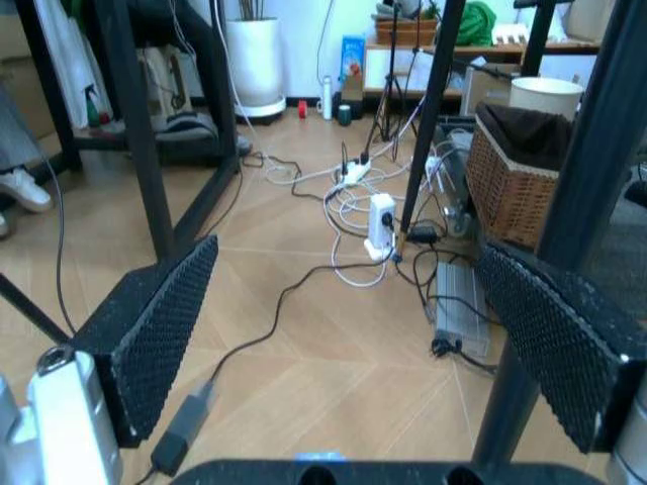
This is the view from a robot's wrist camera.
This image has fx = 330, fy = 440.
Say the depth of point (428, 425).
Depth: 735 mm.

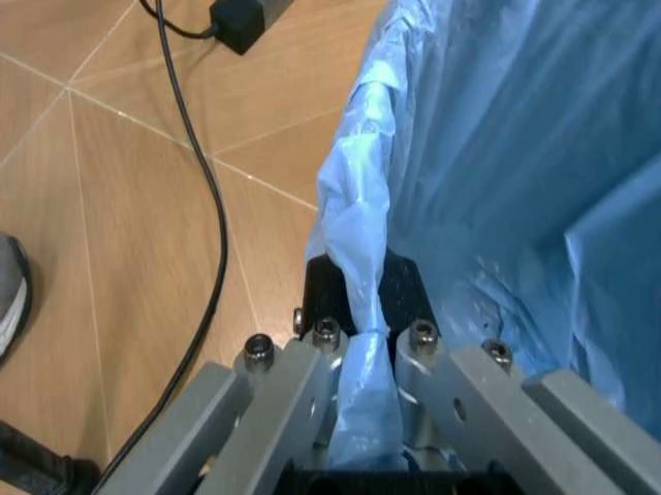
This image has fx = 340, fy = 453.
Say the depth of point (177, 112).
Depth: 390 mm.

